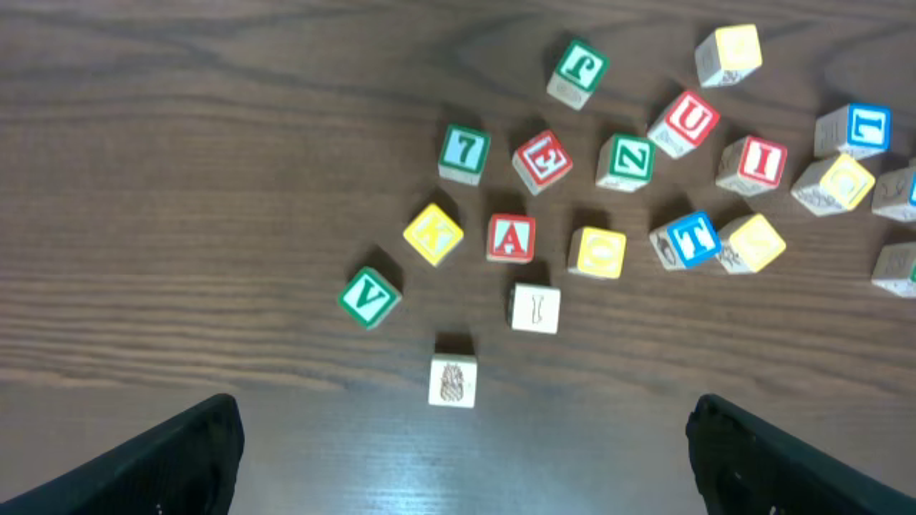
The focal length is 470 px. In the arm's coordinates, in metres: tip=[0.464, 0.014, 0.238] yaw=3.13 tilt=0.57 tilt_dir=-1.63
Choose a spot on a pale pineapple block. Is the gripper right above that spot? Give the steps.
Pale pineapple block: pixel (452, 369)
Where the gripper would land: (448, 341)
Error right in the image ≈ 0.003 m
Error up in the image ≈ -0.016 m
Image right, in the arm's axes = (cos(yaw), sin(yaw)) = (cos(3.13), sin(3.13)) = (-1.000, 0.012)
Image up, in the arm's axes = (-sin(yaw), cos(yaw)) = (-0.012, -1.000)
Move = error right × image right + error up × image up = 0.003 × (-1.000, 0.012) + (-0.016) × (-0.012, -1.000) = (-0.003, 0.016) m
Goal = tip + move = (0.464, 0.014) + (-0.003, 0.016) = (0.461, 0.030) m
Distance to move = √((-0.003)² + 0.016²) = 0.016 m
Lined up (within 0.02 m)? 0.016 < 0.02, so yes
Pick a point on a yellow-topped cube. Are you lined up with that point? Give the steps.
Yellow-topped cube: pixel (598, 245)
Where the gripper would land: (448, 341)
Error right in the image ≈ 0.099 m
Error up in the image ≈ 0.067 m
Image right, in the arm's axes = (cos(yaw), sin(yaw)) = (cos(3.13), sin(3.13)) = (-1.000, 0.012)
Image up, in the arm's axes = (-sin(yaw), cos(yaw)) = (-0.012, -1.000)
Move = error right × image right + error up × image up = 0.099 × (-1.000, 0.012) + 0.067 × (-0.012, -1.000) = (-0.100, -0.066) m
Goal = tip + move = (0.464, 0.014) + (-0.100, -0.066) = (0.364, -0.052) m
Distance to move = √((-0.100)² + (-0.066)²) = 0.120 m
Lined up (within 0.02 m)? 0.120 ≥ 0.02, so no
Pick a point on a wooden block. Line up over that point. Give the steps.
Wooden block: pixel (434, 233)
Where the gripper would land: (448, 341)
Error right in the image ≈ -0.011 m
Error up in the image ≈ 0.073 m
Image right, in the arm's axes = (cos(yaw), sin(yaw)) = (cos(3.13), sin(3.13)) = (-1.000, 0.012)
Image up, in the arm's axes = (-sin(yaw), cos(yaw)) = (-0.012, -1.000)
Move = error right × image right + error up × image up = -0.011 × (-1.000, 0.012) + 0.073 × (-0.012, -1.000) = (0.010, -0.073) m
Goal = tip + move = (0.464, 0.014) + (0.010, -0.073) = (0.474, -0.059) m
Distance to move = √(0.010² + (-0.073)²) = 0.074 m
Already lined up (within 0.02 m)? 0.074 ≥ 0.02, so no
